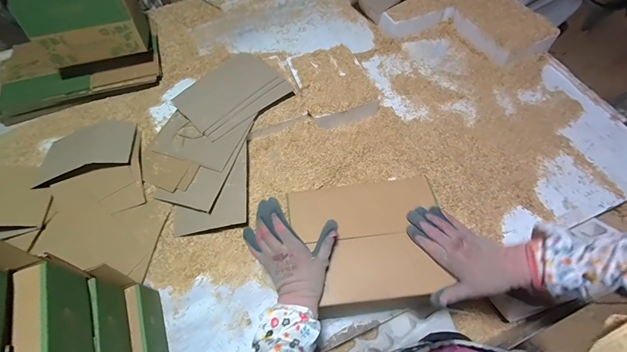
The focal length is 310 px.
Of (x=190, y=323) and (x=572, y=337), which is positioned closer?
(x=190, y=323)

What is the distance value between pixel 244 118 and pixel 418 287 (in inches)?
20.70

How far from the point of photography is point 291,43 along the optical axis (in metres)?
1.039

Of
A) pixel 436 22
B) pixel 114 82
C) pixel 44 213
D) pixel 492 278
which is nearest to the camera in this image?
pixel 492 278

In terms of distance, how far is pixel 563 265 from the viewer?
371 millimetres

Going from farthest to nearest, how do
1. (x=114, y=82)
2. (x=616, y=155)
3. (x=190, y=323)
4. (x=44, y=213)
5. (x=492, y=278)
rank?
(x=114, y=82) > (x=616, y=155) > (x=44, y=213) > (x=190, y=323) > (x=492, y=278)

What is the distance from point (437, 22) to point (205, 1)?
81.1 centimetres

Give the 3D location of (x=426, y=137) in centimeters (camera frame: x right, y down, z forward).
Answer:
(29.4, -9.9, 81.4)

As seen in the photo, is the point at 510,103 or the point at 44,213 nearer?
the point at 44,213

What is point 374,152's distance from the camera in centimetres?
78.2

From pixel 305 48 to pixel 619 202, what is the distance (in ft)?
3.005

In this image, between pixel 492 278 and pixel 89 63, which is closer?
pixel 492 278

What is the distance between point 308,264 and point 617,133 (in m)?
0.905

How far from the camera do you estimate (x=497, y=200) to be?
0.711 m

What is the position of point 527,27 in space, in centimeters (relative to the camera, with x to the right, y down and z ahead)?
(61.5, -42.7, 90.5)

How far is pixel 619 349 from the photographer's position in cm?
20.5

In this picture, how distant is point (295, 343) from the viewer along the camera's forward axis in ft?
1.193

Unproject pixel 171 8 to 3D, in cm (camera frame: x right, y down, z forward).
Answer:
(-48.4, -57.1, 106.9)

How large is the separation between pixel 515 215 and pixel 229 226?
626mm

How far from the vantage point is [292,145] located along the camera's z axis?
77.1 centimetres

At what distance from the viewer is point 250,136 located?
2.504 feet

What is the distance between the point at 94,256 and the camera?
0.654 m

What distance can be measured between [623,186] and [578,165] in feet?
0.327
